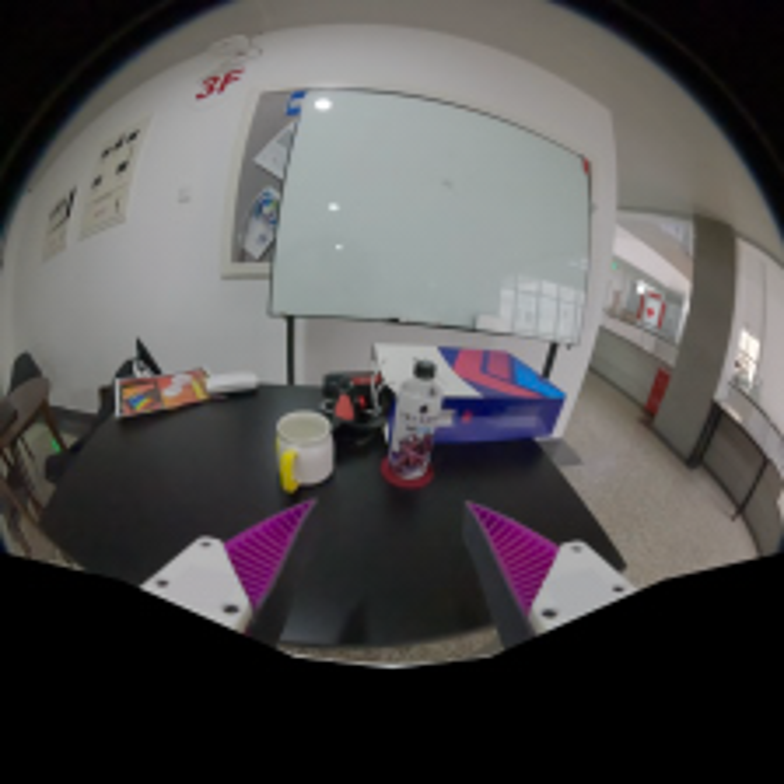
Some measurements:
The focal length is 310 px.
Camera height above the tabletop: 0.333 m
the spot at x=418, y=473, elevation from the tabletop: 0.017 m
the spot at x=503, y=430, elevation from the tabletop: 0.028 m
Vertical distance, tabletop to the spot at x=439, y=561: 0.000 m
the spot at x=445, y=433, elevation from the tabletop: 0.023 m
